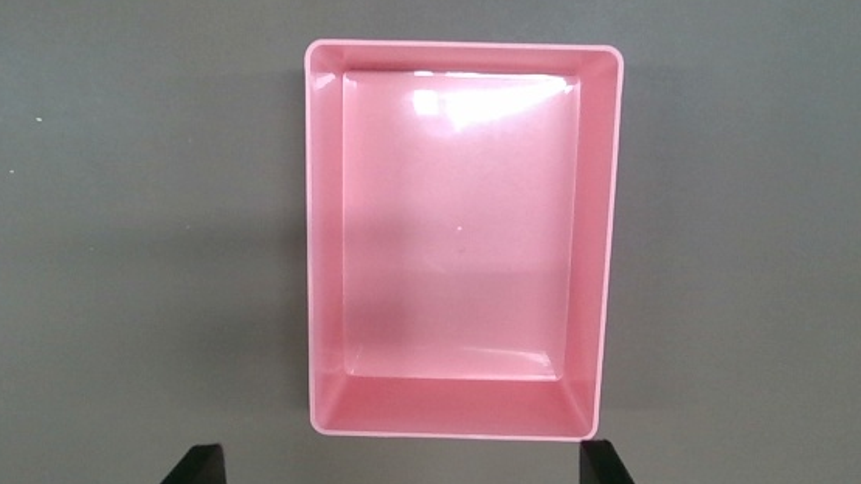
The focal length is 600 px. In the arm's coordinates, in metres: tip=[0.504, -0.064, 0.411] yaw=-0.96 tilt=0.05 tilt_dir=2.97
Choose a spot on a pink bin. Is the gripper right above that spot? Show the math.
Pink bin: at (463, 241)
Where the gripper would land: (443, 229)
Gap right in the image ~ 0.019 m
Gap up in the image ~ -0.011 m
Image right, in the arm's axes = (cos(yaw), sin(yaw)) = (cos(-0.96), sin(-0.96)) = (0.574, -0.819)
Image up, in the arm's axes = (-sin(yaw), cos(yaw)) = (0.819, 0.574)
Move = gap right * image right + gap up * image up = 0.019 * (0.574, -0.819) + (-0.011) * (0.819, 0.574) = (0.002, -0.022) m
Goal = tip + move = (0.504, -0.064) + (0.002, -0.022) = (0.506, -0.086) m
Distance to move = sqrt(0.002**2 + (-0.022)**2) = 0.022 m
Lined up (within 0.02 m)? 0.022 >= 0.02, so no
